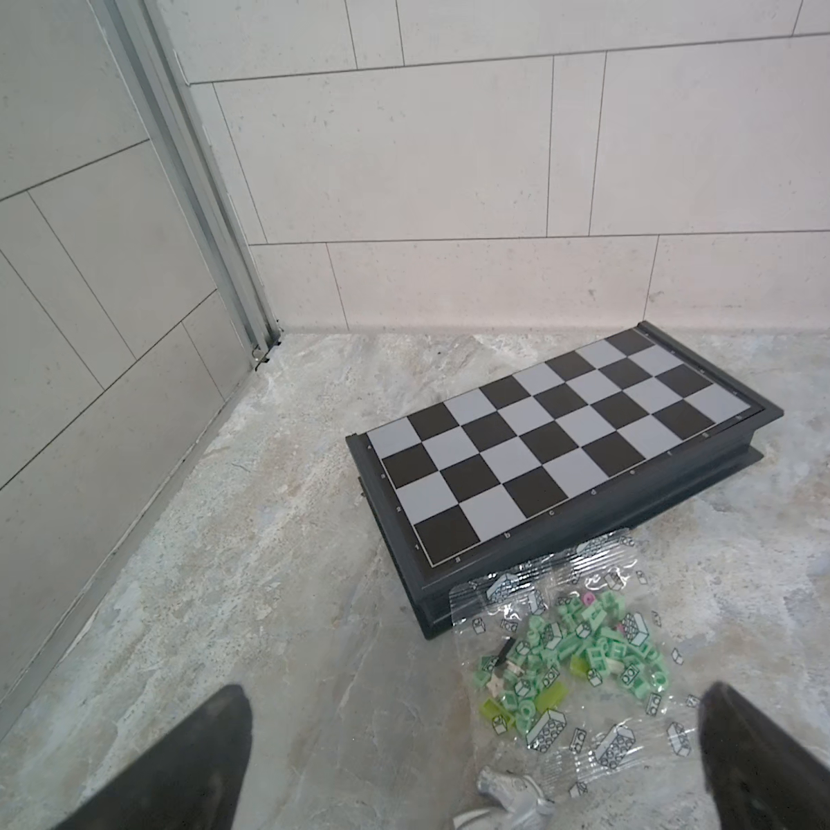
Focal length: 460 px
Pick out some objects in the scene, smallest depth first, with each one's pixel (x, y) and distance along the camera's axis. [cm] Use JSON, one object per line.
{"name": "clear plastic bag", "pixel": [570, 660], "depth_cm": 22.9}
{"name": "folding chessboard", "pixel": [606, 434], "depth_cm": 28.6}

